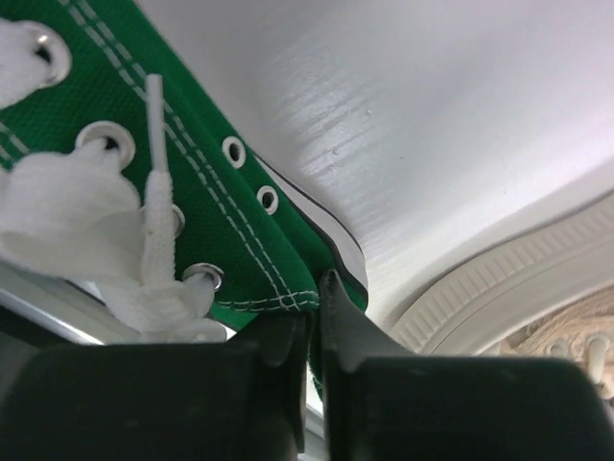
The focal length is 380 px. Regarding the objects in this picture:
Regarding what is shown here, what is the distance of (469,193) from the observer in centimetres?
17.1

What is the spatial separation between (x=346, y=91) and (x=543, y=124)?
3.46 inches

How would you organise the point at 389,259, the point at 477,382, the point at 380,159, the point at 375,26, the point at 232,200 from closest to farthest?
the point at 477,382 → the point at 232,200 → the point at 375,26 → the point at 380,159 → the point at 389,259

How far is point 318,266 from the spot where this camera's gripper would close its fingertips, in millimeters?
14

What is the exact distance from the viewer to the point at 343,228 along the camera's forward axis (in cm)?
15.9

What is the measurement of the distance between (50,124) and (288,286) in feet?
0.210

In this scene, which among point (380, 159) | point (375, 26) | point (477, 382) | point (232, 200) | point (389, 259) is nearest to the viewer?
point (477, 382)

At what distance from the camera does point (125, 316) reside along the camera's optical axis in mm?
78

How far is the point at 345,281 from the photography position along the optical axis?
0.149 m

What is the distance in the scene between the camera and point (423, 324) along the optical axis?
0.643ft

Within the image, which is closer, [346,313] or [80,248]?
[80,248]

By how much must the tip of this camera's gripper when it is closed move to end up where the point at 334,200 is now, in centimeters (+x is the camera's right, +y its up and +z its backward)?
(0.9, 3.2, -1.0)

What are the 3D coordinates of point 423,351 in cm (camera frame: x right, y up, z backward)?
(1.0, -1.1, -3.4)

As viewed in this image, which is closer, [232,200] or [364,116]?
[232,200]

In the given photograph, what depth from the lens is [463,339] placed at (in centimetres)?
18.0

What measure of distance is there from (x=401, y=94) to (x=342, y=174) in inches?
1.46

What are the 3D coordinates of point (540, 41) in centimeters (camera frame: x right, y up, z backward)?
(8.2, 6.8, -13.3)

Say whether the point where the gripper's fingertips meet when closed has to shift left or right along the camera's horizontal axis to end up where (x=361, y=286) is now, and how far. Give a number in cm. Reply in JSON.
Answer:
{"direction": "right", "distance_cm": 1.9}

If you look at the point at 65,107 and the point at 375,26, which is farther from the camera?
the point at 375,26

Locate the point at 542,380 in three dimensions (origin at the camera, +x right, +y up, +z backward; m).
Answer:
(0.020, -0.013, -0.032)

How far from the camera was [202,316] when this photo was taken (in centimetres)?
8.7

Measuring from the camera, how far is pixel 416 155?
15.3cm

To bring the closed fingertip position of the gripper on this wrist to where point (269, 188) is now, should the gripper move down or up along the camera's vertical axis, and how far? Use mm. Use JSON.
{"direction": "up", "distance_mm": 31}

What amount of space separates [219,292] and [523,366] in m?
0.076

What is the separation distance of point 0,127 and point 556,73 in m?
0.172

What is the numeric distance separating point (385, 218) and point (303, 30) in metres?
0.086

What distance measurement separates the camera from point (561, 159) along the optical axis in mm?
169
